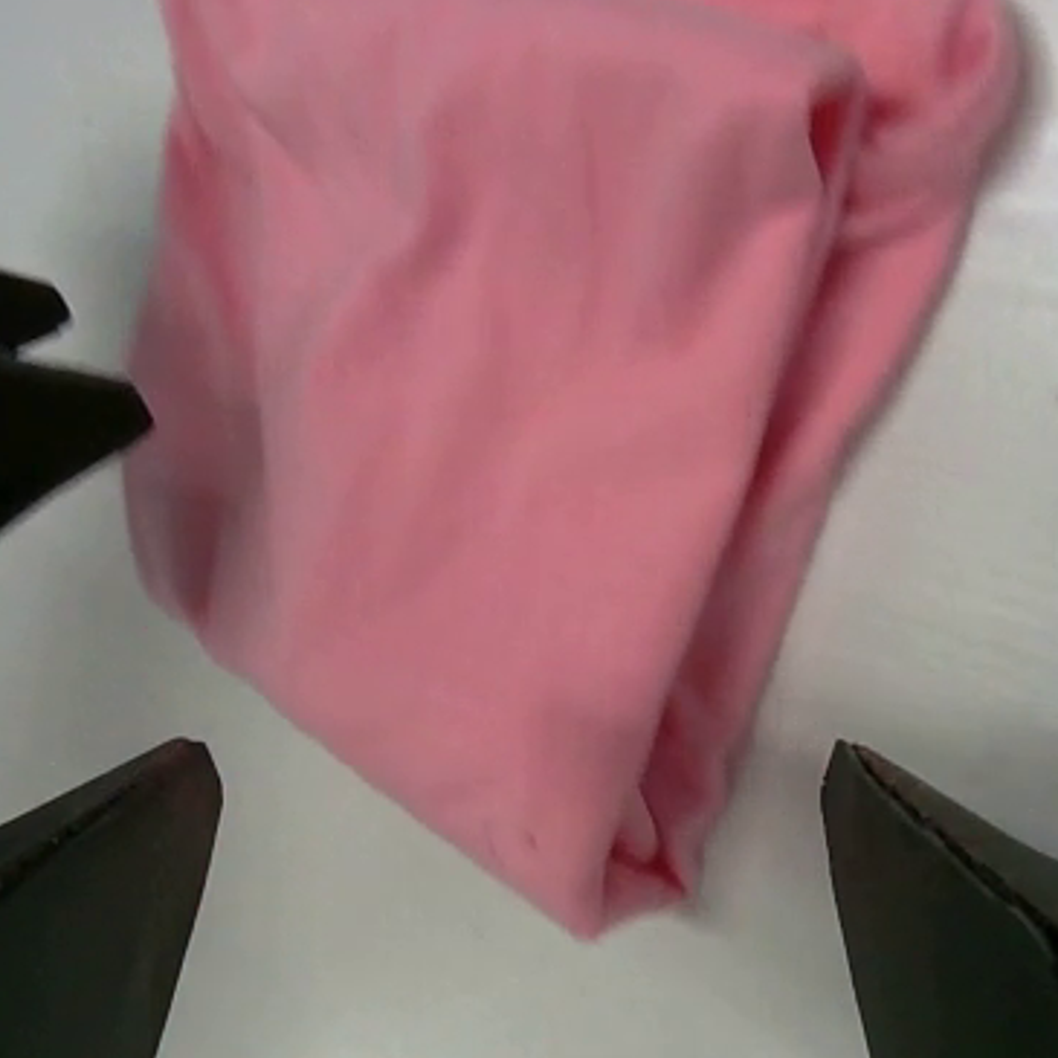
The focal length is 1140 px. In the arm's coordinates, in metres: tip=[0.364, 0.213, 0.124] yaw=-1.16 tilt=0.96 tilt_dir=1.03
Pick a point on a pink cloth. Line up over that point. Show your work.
Pink cloth: pixel (549, 276)
Going straight down, the gripper lands at: (871, 663)
Error right in the image ≈ -0.056 m
Error up in the image ≈ 0.076 m
Image right, in the arm's axes = (cos(yaw), sin(yaw)) = (cos(-1.16), sin(-1.16)) = (0.399, -0.917)
Image up, in the arm's axes = (-sin(yaw), cos(yaw)) = (0.917, 0.399)
Move = error right × image right + error up × image up = -0.056 × (0.399, -0.917) + 0.076 × (0.917, 0.399) = (0.047, 0.082) m
New position = tip + move = (0.364, 0.213) + (0.047, 0.082) = (0.411, 0.295) m
Length of the move = √(0.047² + 0.082²) = 0.095 m
Lined up already (within 0.02 m)? 0.095 ≥ 0.02, so no
